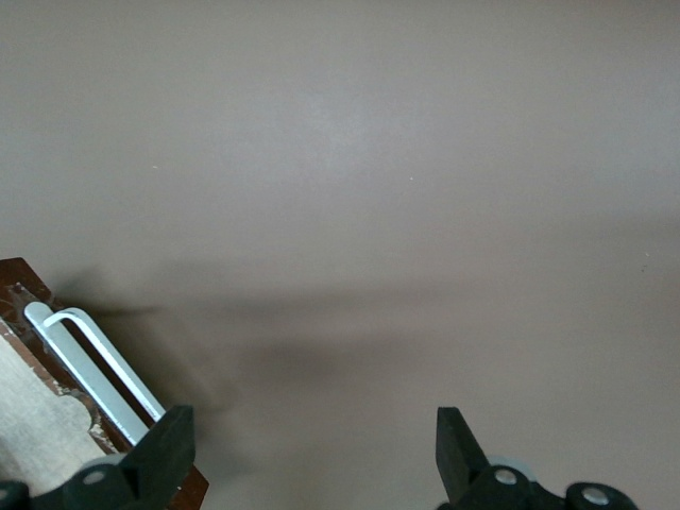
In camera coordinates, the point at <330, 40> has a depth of 0.508 metres.
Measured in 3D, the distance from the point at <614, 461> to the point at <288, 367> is 0.518 metres.
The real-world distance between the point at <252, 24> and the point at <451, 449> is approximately 0.532 metres.
